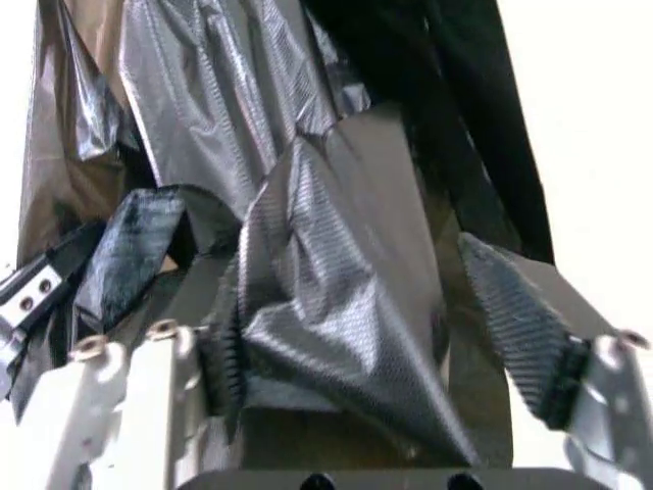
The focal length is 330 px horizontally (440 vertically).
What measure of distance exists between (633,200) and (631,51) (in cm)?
7.8

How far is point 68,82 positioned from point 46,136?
2.6 cm

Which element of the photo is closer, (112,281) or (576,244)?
(112,281)

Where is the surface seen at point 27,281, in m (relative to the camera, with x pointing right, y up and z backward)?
(-0.164, -0.014, -0.183)

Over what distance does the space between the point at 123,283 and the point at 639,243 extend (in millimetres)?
340

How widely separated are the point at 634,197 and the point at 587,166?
3.6 centimetres

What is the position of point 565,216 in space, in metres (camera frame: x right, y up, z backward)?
(0.178, 0.017, -0.239)

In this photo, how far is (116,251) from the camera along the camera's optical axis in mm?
183

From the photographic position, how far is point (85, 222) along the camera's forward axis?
8.01 inches

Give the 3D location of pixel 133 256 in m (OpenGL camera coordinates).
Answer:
(-0.106, -0.004, -0.185)

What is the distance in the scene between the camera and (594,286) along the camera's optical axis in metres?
0.256

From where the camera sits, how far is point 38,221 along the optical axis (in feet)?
0.631

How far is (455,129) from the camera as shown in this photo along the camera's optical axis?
186mm

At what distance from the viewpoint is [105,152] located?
195 millimetres

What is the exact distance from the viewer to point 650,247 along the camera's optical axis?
231mm

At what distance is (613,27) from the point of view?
0.600ft

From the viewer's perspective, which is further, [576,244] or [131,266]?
[576,244]

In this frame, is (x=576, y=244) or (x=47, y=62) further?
(x=576, y=244)

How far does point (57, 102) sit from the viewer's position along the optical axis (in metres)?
0.184

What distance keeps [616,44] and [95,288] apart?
31.1 cm

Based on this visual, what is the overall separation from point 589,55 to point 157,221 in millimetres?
258
